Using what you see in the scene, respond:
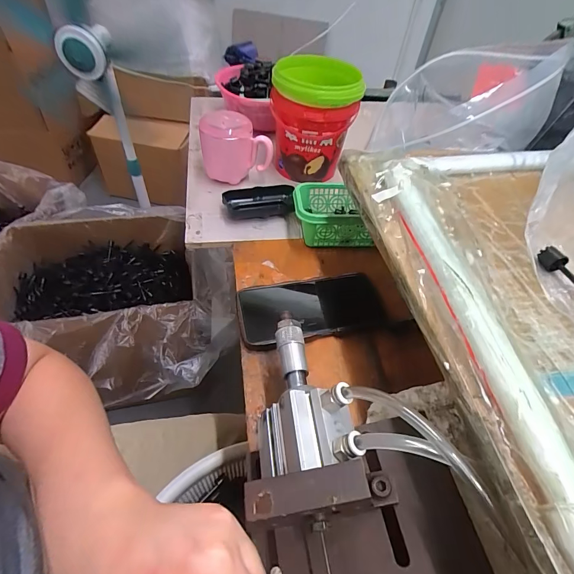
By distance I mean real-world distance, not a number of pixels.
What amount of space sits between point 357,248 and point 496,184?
0.588ft

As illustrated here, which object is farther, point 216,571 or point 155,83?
point 155,83

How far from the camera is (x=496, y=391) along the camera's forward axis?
188 mm

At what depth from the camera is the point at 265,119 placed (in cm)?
63.0

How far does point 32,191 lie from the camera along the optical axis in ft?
3.377

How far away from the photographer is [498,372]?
0.626ft

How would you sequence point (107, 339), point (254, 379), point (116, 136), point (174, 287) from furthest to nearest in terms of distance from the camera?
point (116, 136) → point (174, 287) → point (107, 339) → point (254, 379)

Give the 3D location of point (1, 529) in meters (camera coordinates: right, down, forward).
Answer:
(-0.247, 0.209, 0.293)

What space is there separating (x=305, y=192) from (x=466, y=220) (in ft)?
0.759

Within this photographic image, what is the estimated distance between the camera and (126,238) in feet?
2.969

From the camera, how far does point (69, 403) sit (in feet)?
0.859

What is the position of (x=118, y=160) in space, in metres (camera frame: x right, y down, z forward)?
(-0.754, -0.568, 1.517)

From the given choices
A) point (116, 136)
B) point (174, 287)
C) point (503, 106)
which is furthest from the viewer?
point (116, 136)

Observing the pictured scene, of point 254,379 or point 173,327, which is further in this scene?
point 173,327

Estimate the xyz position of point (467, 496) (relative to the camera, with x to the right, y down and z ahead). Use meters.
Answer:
(0.128, 0.148, 0.239)

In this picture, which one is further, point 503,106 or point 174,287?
point 174,287

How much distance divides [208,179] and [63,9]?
605mm

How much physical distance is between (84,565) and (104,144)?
168.4 cm

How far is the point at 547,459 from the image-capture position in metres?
0.161

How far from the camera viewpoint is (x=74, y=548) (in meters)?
0.165

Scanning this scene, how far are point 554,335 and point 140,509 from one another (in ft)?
0.915

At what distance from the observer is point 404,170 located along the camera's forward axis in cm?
33.1

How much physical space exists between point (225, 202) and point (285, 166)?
14.3 cm
